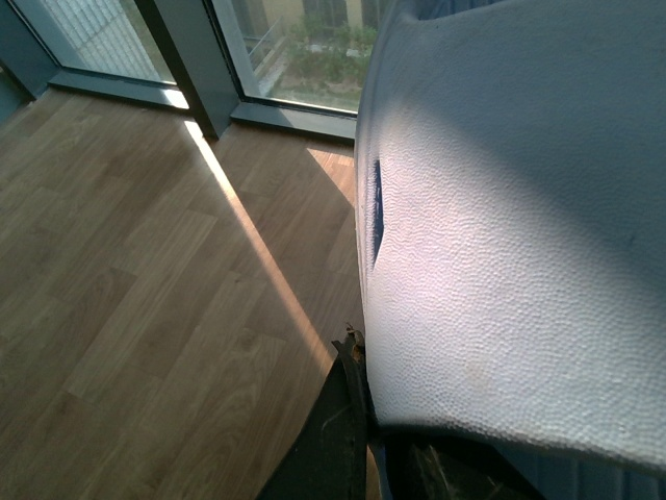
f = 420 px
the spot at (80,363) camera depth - 83.6 centimetres
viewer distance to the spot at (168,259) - 94.5 centimetres
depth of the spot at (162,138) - 120.3 centimetres
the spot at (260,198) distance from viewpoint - 101.4 centimetres
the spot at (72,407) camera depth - 78.7 centimetres
